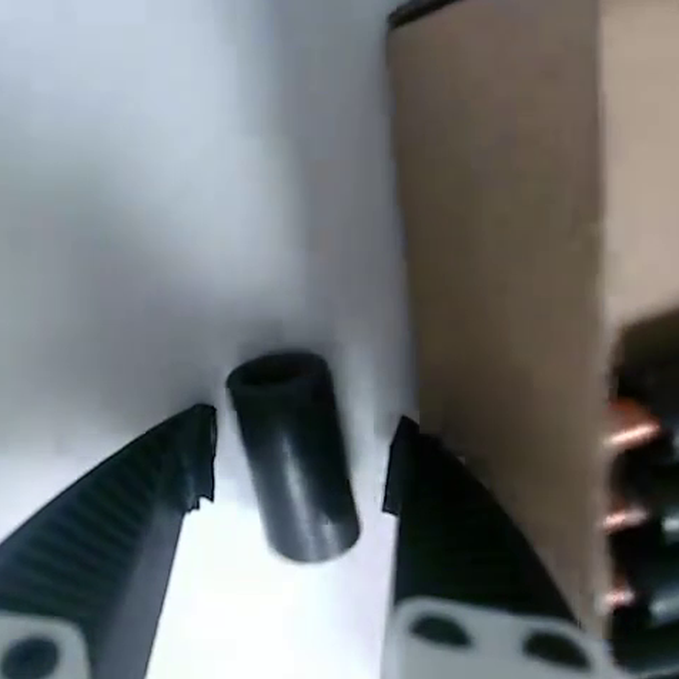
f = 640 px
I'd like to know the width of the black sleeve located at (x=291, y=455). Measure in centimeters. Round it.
2 centimeters.
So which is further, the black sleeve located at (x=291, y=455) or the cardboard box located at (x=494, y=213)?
The black sleeve.
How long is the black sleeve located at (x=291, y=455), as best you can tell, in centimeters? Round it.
4 centimeters.
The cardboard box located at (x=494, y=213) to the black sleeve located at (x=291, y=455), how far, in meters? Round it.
0.06 meters.
